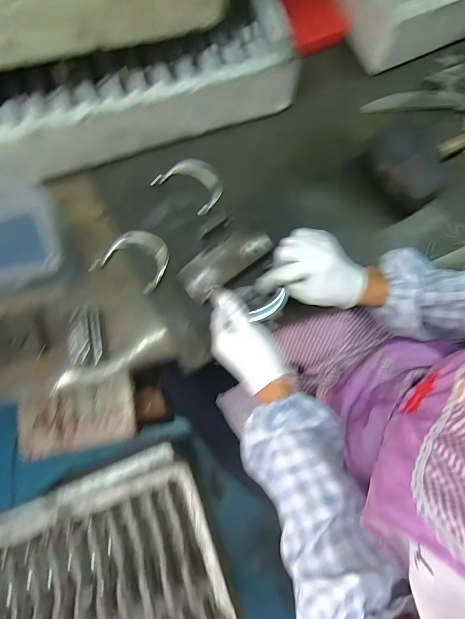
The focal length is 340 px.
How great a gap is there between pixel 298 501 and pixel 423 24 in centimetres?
67.0

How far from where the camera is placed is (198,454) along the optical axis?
46.90 inches

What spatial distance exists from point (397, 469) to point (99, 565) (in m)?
0.531

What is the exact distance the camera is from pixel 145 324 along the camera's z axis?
486 mm

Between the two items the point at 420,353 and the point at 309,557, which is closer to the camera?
the point at 309,557

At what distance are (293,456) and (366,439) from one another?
107 millimetres

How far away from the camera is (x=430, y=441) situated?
26.7 centimetres

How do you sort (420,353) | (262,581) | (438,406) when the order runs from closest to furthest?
(438,406)
(420,353)
(262,581)

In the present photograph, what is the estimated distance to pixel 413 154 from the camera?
474 millimetres

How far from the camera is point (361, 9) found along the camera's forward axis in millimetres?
530

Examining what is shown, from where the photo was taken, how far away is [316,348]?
0.518 m

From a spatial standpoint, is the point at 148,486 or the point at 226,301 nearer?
the point at 226,301

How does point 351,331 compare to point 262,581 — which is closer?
point 351,331

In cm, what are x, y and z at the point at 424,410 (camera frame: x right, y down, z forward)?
(17.0, 8.9, 30.3)

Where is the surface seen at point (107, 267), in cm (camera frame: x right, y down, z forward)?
(-17.7, -6.0, 48.2)

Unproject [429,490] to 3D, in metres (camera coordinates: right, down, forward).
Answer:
(0.136, 0.125, 0.235)

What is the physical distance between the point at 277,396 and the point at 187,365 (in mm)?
166

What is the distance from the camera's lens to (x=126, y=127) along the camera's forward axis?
18.80 inches

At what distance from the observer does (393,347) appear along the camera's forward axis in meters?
0.457

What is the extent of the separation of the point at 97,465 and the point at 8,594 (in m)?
0.698

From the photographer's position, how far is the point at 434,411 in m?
0.289

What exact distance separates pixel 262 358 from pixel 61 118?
1.306ft

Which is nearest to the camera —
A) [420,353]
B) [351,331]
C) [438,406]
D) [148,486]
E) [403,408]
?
[438,406]
